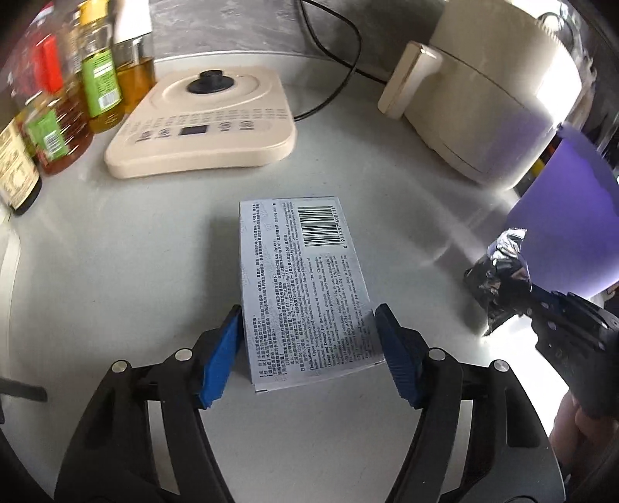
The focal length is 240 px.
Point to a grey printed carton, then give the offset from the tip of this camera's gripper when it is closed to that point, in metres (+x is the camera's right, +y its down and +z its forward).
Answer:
(305, 271), offset (-0.001, -0.023, -0.011)

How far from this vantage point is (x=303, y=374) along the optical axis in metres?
0.093

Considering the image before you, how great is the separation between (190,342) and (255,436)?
61 millimetres

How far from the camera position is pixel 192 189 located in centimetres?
16.3

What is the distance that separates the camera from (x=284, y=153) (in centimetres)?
17.4

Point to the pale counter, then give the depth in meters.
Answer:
(136,271), 0.122 meters

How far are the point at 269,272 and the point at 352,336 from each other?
5.1 centimetres

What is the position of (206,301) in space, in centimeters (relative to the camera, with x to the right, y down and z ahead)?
(-5.8, 3.0, 12.4)

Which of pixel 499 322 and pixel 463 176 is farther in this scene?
pixel 463 176

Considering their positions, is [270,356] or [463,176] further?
[463,176]

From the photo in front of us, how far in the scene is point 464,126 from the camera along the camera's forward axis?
0.209m

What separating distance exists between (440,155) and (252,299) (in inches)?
12.00

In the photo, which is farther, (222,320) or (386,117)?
(386,117)

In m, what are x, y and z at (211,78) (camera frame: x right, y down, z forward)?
(-0.109, -0.191, 0.200)

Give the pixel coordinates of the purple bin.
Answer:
(569,216)

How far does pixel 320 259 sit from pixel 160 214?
0.119m

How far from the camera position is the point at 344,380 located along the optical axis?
0.381ft

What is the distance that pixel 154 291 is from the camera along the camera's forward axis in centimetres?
11.9

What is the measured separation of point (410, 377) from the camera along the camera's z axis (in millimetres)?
66

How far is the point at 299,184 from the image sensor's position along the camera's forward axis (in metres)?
0.185
